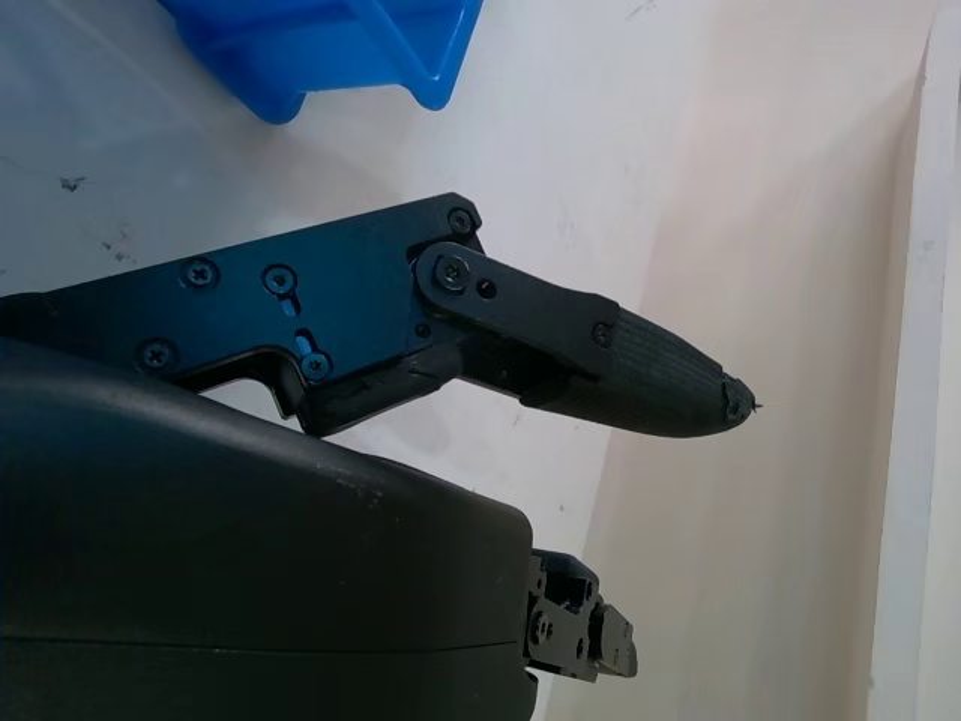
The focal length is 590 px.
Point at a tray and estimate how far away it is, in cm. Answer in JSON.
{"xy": [323, 45], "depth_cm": 16.6}
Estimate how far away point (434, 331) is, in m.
0.084
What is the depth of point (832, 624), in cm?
56.7
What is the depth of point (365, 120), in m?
0.249
